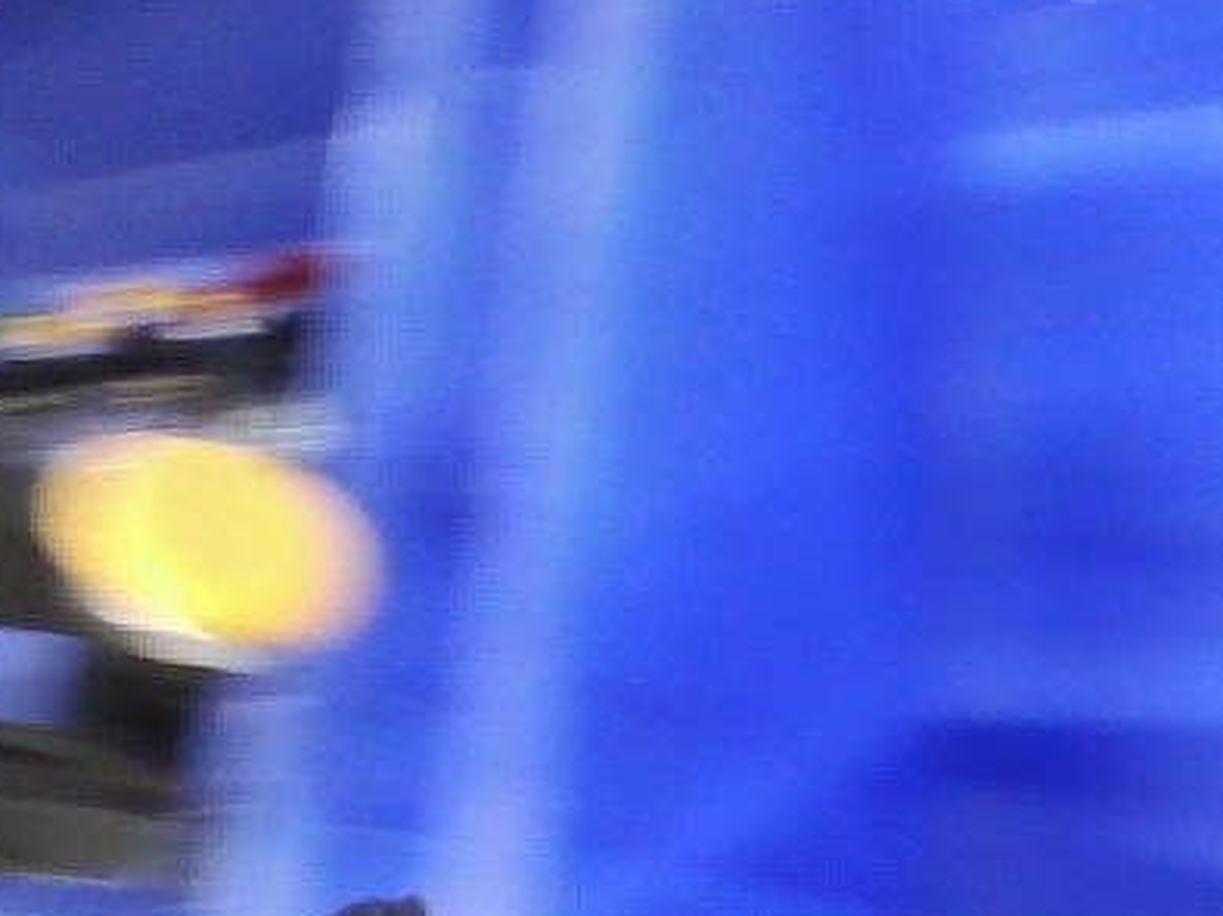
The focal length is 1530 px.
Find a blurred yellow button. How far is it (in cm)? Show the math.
Pixel: (197, 541)
Edge pixels: (190, 667), (220, 439)
Apparent size = sqrt((220 - 190)^2 + (667 - 439)^2) = 230 px
True size ≈ 3.5 cm
Distance = focal length * true size / apparent size = 1530 * 3.5 / 230 = 23.3 cm
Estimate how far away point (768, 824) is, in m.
0.322
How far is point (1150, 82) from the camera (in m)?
0.434
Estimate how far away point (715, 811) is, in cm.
30.5
